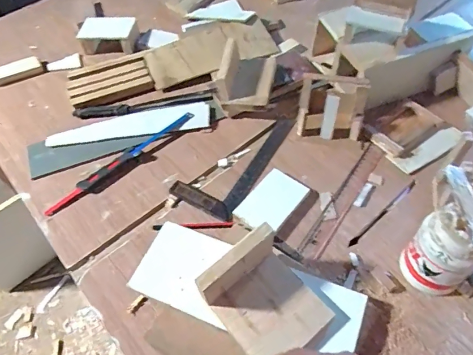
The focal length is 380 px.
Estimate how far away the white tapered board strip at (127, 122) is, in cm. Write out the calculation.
Endpoints: (46, 137), (210, 115)
Physical size ≈ 31.4 cm
Size in pixels = √((210 - 46)² + (137 - 115)²) = 165 px
Distance from the camera = focal length · physical size / size in pixels = 380 · 31.4 / 165 = 72.3 cm
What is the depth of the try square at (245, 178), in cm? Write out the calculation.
Endpoints: (170, 193), (293, 120)
Physical size ≈ 25.4 cm
Size in pixels = √((293 - 170)² + (193 - 120)²) = 143 px
Distance from the camera = focal length · physical size / size in pixels = 380 · 25.4 / 143 = 67.5 cm
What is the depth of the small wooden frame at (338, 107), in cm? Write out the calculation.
Endpoints: (299, 106), (365, 106)
Physical size ≈ 11.8 cm
Size in pixels = 365 - 299 = 66 px
Distance from the camera = focal length · physical size / size in pixels = 380 · 11.8 / 66 = 67.9 cm
